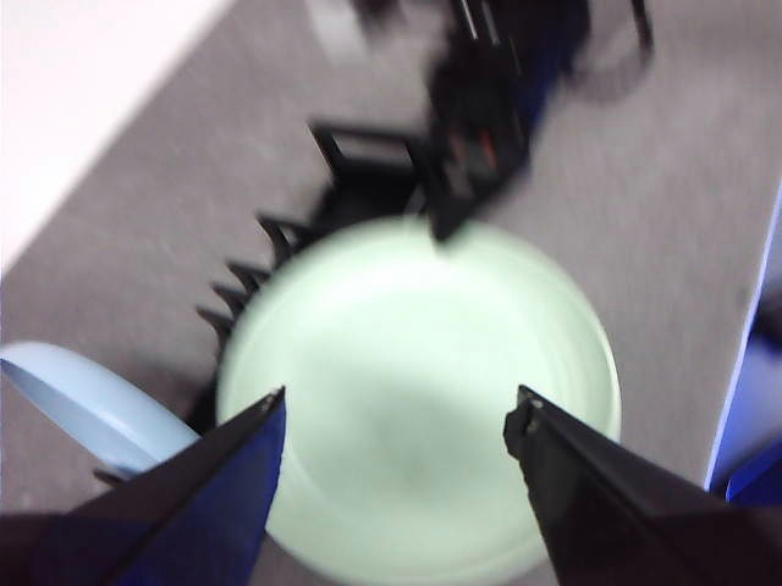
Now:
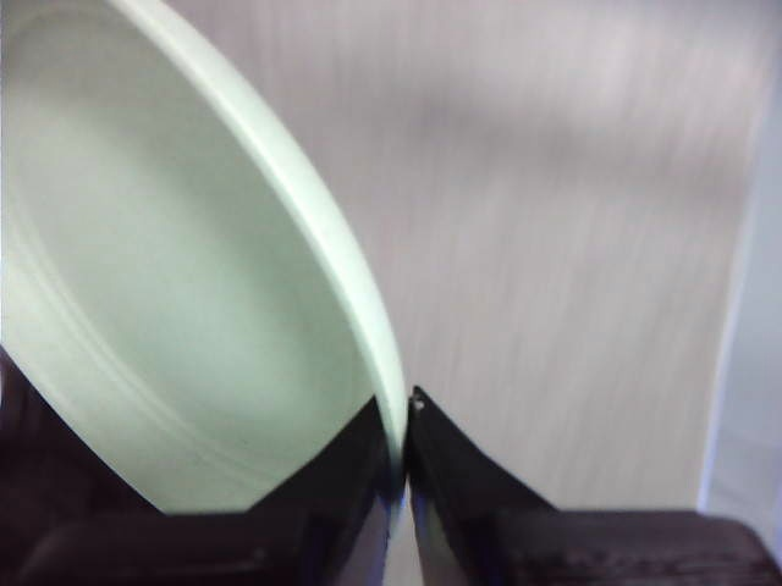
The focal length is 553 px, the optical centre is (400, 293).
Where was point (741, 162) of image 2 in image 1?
out of view
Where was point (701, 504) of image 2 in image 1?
[775, 222]
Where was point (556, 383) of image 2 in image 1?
[646, 163]
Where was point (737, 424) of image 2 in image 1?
out of view
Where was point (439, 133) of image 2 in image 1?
out of view
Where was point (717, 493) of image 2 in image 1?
out of view
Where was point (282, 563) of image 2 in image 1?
on the gripper
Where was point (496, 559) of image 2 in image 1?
on the gripper
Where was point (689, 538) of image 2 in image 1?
on the gripper
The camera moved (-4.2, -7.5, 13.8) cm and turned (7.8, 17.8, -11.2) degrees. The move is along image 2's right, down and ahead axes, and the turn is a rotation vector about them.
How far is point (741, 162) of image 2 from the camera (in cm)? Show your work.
In image 1: out of view, so can't triangulate
Depth by eye ≈ 50.5 cm
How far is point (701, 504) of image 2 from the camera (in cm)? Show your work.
In image 1: (775, 222)
Lens distortion: small
With the camera's turn undone = (775, 222) rotated by (-7.8, -17.8, 11.2) degrees = (561, 351)
Disparity in y = 351 − 504 = -153 px
Pixels from centre = 351 − 293 = 58 px
Depth = (focal length × move down − pixels from centre × move ahead) / disparity = (553 × (-7.5) − 58 × 13.8) / (-153) = (-4147.5 − 800.4) / (-153) = -4947.9 / (-153) = 32.3 cm
